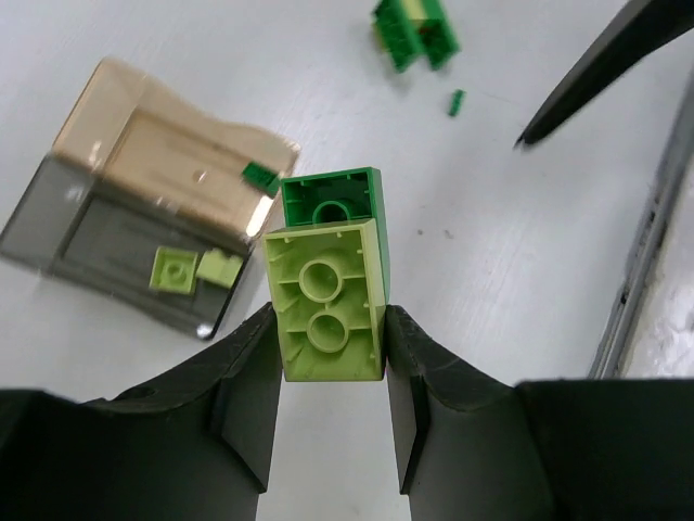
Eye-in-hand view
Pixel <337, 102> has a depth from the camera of 40 centimeters.
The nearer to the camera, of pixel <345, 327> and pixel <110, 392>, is pixel <345, 327>.
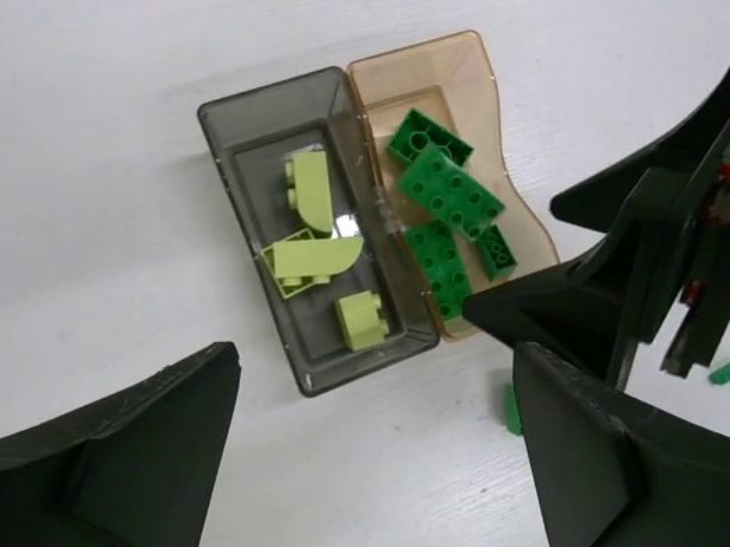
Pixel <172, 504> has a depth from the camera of 11 centimeters.
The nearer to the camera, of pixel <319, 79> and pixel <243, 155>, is pixel <319, 79>.
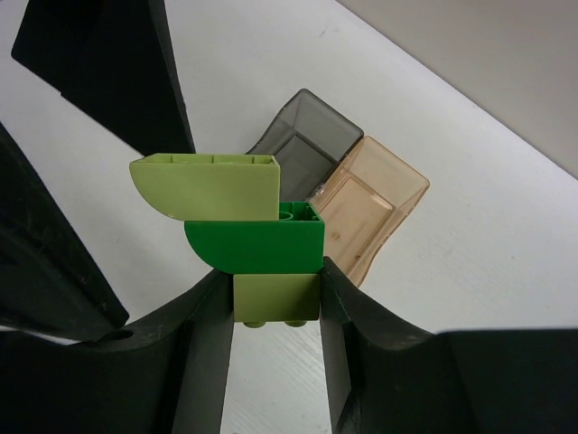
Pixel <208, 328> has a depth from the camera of 9 centimeters.
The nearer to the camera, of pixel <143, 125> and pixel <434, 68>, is pixel <143, 125>.
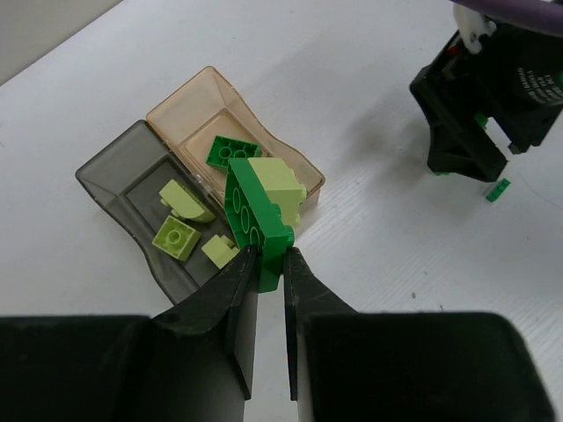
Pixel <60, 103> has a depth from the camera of 40 centimeters.
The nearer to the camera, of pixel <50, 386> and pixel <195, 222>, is pixel <50, 386>.
